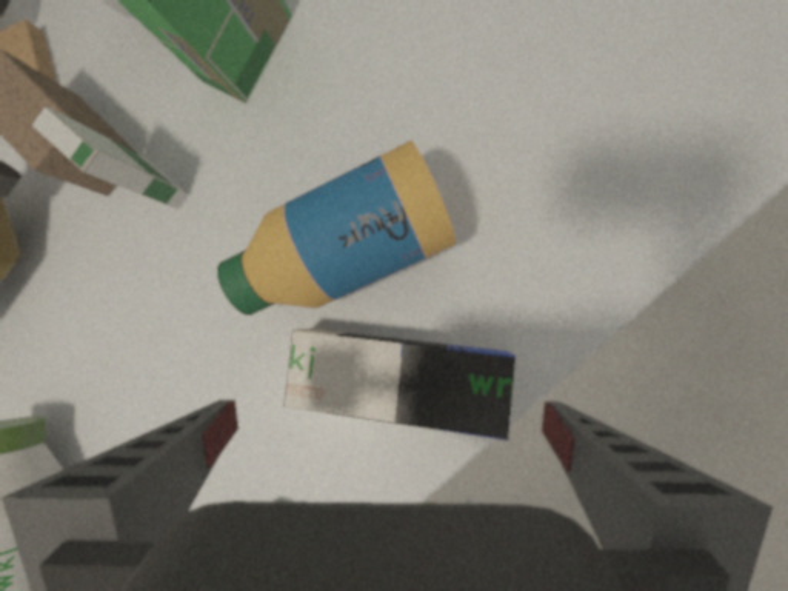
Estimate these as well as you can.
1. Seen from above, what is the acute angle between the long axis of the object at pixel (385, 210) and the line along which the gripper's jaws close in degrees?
24
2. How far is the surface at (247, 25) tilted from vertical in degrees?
0
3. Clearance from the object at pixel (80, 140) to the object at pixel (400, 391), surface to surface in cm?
10.9
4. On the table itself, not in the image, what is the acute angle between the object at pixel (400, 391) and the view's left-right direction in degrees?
6
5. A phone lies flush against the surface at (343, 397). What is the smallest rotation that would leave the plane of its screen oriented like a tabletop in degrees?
0
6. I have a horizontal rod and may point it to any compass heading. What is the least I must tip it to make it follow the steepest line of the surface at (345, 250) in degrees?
30
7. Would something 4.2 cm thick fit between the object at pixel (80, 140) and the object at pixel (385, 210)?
yes
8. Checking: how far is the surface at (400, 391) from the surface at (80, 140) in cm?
18.0
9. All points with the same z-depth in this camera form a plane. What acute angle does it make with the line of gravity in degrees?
81
